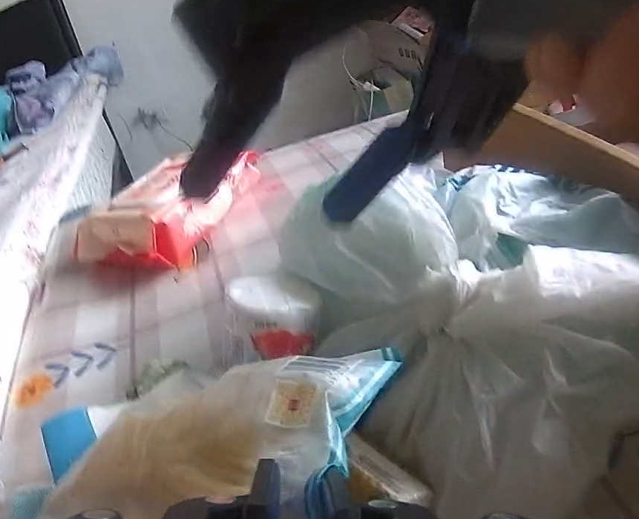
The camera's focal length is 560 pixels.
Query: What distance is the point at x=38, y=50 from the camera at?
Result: approximately 1616 mm
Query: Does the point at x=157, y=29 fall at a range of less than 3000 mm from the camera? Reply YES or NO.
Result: YES
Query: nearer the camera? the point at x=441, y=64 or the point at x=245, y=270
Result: the point at x=441, y=64
